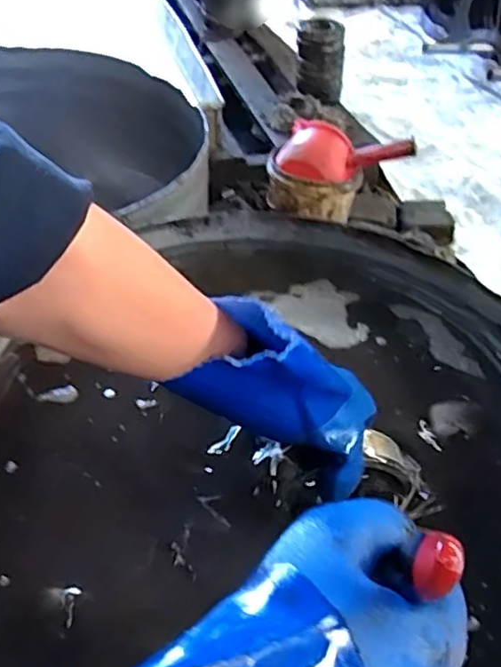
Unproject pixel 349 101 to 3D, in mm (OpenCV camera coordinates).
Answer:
(309, -718, 1988)

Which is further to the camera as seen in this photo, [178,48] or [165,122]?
[178,48]

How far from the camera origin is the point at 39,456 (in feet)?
1.778

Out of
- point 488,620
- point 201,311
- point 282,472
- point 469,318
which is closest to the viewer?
point 201,311

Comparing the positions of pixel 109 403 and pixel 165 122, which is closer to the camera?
pixel 109 403

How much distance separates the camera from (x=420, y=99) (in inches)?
82.13

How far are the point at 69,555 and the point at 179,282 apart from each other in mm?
234

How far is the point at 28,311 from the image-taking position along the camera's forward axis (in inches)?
13.50

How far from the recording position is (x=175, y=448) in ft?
1.857

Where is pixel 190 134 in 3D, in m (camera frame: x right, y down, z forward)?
(-0.098, -0.328, 1.066)

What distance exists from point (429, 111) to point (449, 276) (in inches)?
58.83

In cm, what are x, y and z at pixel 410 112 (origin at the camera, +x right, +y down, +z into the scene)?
(50.2, -68.8, 198.7)

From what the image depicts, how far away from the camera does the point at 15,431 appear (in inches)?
22.24

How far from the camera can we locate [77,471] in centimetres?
53.2

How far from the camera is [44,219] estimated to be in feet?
1.015

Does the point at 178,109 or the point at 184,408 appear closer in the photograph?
the point at 184,408

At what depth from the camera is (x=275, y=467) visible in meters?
0.553

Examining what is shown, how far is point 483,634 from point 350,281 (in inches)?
17.48

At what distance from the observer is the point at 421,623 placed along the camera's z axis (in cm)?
22.7

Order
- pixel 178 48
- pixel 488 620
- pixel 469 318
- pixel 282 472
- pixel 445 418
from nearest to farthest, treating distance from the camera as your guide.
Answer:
pixel 488 620
pixel 282 472
pixel 445 418
pixel 469 318
pixel 178 48

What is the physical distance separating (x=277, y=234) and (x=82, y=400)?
338mm

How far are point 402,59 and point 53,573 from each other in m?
2.254

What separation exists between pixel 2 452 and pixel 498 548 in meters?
0.430
